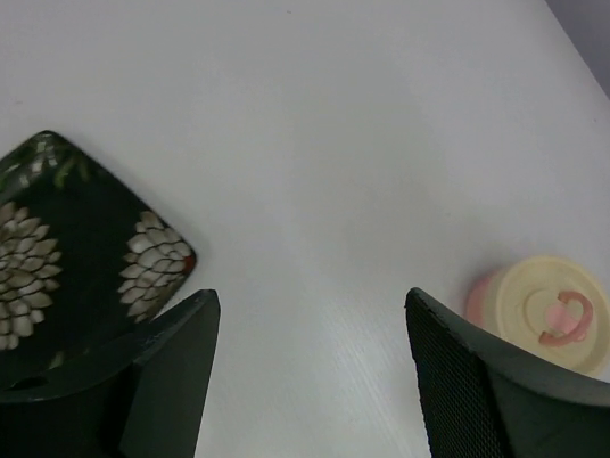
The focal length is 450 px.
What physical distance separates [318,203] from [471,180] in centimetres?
17.8

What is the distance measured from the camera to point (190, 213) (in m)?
0.425

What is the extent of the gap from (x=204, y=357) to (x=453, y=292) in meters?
0.364

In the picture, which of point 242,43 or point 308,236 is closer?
point 308,236

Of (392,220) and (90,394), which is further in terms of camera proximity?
(392,220)

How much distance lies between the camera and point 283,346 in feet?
1.323

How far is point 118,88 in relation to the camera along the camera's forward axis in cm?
45.1

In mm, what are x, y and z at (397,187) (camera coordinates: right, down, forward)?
(98, -44, 472)

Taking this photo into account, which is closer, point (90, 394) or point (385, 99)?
point (90, 394)

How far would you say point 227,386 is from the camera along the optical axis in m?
0.384

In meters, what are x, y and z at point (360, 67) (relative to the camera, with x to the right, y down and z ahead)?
(0.063, -0.183, 0.509)

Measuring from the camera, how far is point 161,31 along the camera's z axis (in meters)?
0.479

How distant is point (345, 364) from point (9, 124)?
38.8 centimetres

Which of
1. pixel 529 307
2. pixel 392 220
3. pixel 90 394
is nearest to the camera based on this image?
pixel 90 394

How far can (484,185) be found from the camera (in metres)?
0.491

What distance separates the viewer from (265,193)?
0.444 m

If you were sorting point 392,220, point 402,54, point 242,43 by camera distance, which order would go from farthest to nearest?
point 402,54
point 242,43
point 392,220

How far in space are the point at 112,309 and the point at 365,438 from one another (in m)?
0.250

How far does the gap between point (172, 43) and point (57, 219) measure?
0.724 feet

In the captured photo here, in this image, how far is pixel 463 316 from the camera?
0.442 meters

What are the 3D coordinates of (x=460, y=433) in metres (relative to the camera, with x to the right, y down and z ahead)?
(0.034, 0.044, 0.094)

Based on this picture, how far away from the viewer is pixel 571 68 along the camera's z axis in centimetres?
56.7

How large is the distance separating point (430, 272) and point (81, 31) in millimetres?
438
